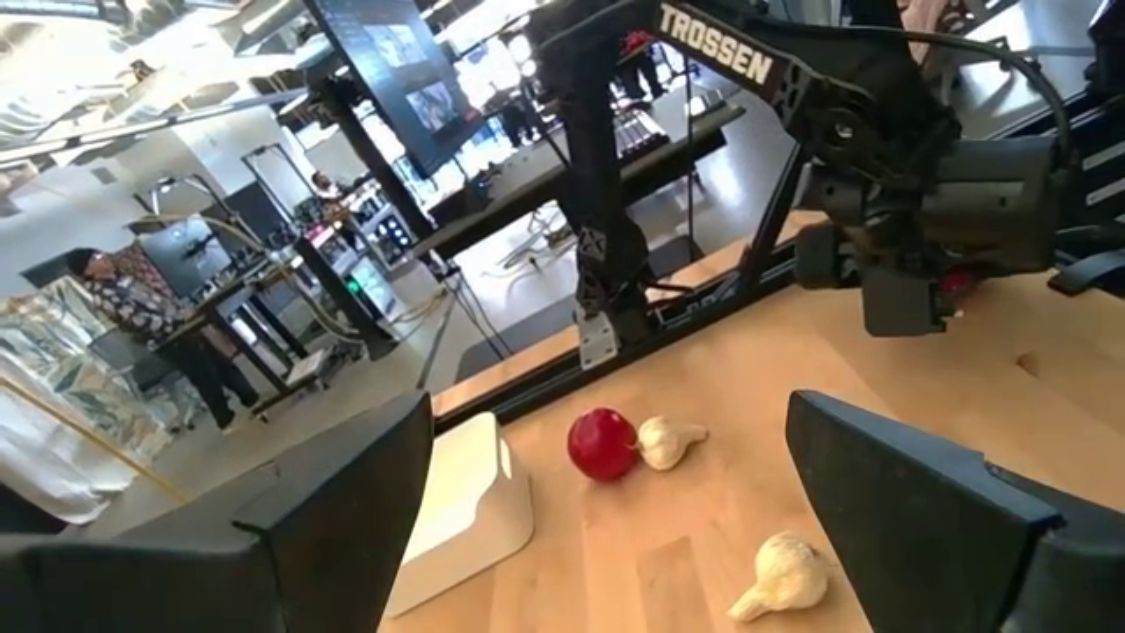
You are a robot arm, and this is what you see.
Suppose a sound pulse were emitted from the camera. Which would it hit later, the garlic bulb located at 791,565 or the glossy red tomato located at 603,433?
=> the glossy red tomato
Suppose the garlic bulb located at 791,565 was accidentally set down in the glossy red tomato located at 603,433's spot. To return it, should it go right or left in this view?
=> right
If the photo were rotated a quarter turn counterclockwise, would the garlic bulb located at 791,565 end up nearer the bottom or top?
=> top
